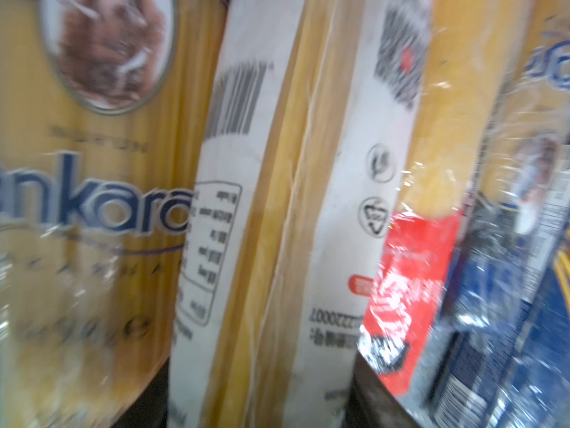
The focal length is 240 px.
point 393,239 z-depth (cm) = 13
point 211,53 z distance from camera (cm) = 8
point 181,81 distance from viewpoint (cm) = 8
